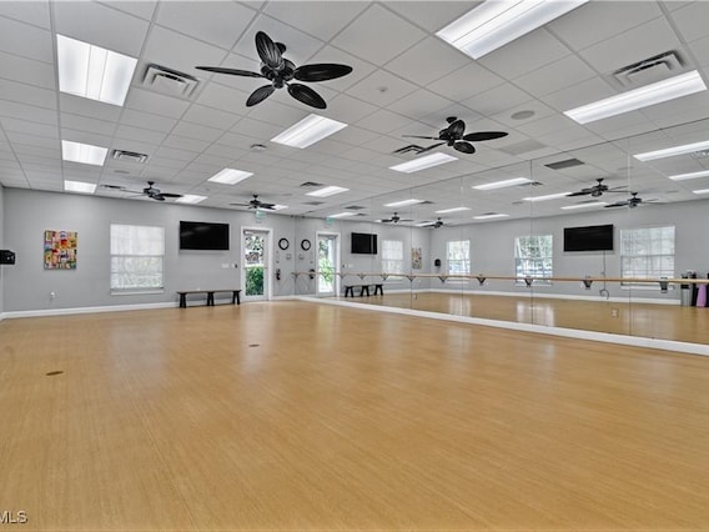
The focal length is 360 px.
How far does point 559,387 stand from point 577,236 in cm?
461

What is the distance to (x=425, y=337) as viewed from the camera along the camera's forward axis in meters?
6.08

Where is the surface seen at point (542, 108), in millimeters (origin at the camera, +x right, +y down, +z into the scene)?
(2415, -2041, 4758)

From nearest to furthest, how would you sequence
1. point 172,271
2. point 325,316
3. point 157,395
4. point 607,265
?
point 157,395 → point 607,265 → point 325,316 → point 172,271

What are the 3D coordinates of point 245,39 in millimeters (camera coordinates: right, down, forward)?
(-1003, -2069, 3244)

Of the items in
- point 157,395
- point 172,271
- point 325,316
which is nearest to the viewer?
point 157,395

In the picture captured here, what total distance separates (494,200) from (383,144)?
13.3 feet

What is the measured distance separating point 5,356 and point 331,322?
5.19 m

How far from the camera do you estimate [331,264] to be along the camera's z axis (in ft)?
43.2

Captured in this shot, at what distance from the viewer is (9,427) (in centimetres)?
249

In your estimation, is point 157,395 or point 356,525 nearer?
point 356,525

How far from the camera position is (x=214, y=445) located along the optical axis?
2289mm

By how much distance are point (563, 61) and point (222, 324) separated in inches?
271

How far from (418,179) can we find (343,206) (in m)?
3.75

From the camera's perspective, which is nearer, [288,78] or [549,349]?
[288,78]

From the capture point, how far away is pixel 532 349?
17.2ft

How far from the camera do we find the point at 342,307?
10853 mm

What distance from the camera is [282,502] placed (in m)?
1.73

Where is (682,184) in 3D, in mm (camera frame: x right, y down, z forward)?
(5705, -1429, 6540)

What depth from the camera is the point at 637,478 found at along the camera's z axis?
6.56 feet

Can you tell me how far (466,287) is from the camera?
825 centimetres

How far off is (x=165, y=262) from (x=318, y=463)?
33.4 ft

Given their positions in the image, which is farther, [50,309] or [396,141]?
[50,309]
